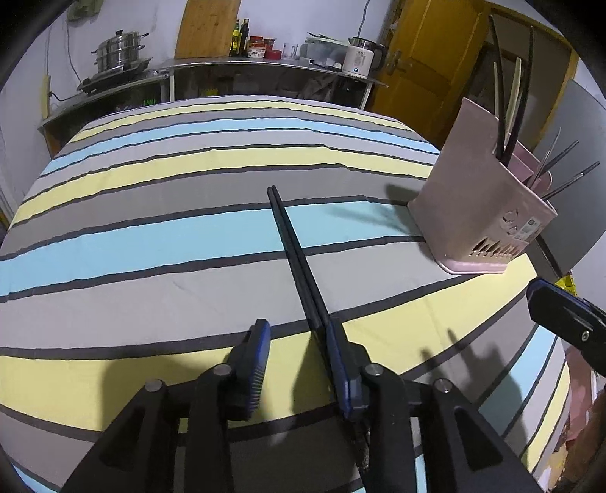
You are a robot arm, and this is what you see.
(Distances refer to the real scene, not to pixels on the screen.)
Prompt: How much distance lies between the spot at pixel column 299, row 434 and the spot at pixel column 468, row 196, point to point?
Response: 20.9cm

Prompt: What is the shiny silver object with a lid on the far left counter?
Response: A metal cooking pot

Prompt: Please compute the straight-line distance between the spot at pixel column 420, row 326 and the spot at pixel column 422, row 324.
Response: 0.3cm

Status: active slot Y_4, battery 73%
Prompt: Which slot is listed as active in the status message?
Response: Y_4

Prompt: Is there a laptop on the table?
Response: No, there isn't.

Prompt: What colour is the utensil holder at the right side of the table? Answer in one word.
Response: Pink

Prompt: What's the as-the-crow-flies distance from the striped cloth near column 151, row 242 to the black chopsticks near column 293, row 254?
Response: 10.5cm

